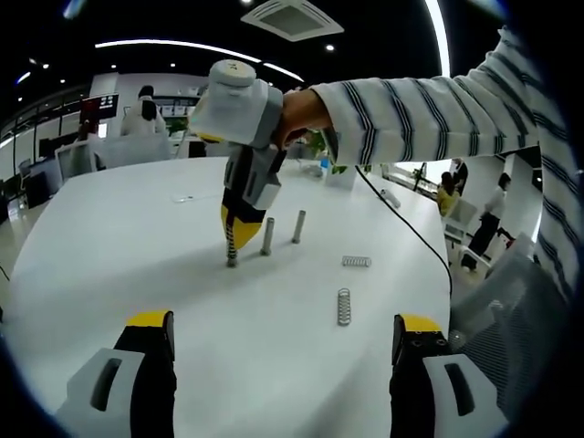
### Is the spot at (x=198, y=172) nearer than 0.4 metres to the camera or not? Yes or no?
no

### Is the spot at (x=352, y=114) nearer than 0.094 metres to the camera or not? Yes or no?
no

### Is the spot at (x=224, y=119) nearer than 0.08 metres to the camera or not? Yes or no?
no

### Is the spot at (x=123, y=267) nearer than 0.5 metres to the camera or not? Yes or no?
yes

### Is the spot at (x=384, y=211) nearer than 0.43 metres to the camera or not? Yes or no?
no

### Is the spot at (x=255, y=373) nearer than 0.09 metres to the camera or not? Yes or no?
no

